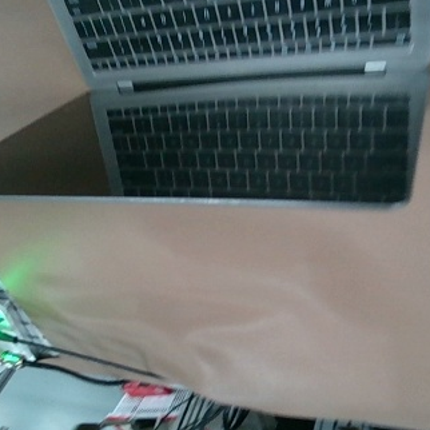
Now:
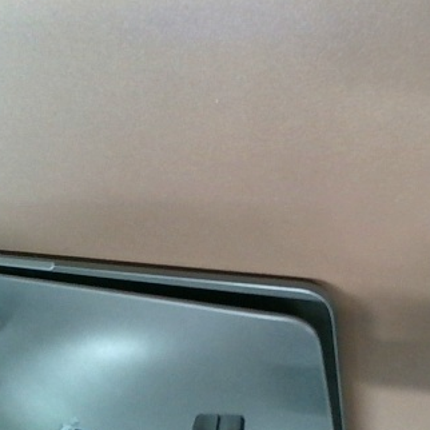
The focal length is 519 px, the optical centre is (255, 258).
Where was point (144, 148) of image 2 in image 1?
out of view
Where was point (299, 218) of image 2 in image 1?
out of view
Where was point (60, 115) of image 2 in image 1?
out of view
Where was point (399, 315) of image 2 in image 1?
out of view
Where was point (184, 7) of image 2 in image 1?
out of view
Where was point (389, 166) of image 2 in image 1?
out of view
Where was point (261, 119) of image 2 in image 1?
out of view
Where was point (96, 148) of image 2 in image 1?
out of view
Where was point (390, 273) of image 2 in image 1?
out of view
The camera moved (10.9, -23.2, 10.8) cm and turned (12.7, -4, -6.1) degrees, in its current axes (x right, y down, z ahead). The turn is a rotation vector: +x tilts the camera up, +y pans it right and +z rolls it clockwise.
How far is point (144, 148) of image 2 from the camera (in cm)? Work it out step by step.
Match in image 1: out of view, so can't triangulate
Depth: about 18.4 cm
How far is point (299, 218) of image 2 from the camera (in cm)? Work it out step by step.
Match in image 1: out of view, so can't triangulate
Depth: about 17.3 cm
